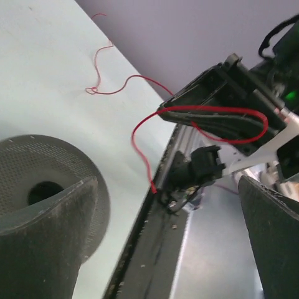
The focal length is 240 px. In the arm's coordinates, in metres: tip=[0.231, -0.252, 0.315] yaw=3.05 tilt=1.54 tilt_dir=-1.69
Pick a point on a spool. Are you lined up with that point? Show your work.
Spool: pixel (25, 181)
Where the gripper would land if lowered vertically: (1, 262)
Offset right in the image ≈ -0.025 m, ignoring height (the point only appears right of the landing spot because of the viewpoint)
Offset up in the image ≈ 0.087 m
Image right, in the arm's axes = (cos(yaw), sin(yaw)) = (cos(3.05), sin(3.05)) = (-0.996, 0.091)
Image up, in the arm's axes = (-sin(yaw), cos(yaw)) = (-0.091, -0.996)
Move = offset right × image right + offset up × image up = -0.025 × (-0.996, 0.091) + 0.087 × (-0.091, -0.996) = (0.017, -0.089) m
Goal = tip + move = (0.231, -0.252) + (0.017, -0.089) = (0.248, -0.341) m
Distance to move = √(0.017² + (-0.089)²) = 0.091 m
Lined up (within 0.02 m)? 0.091 ≥ 0.02, so no
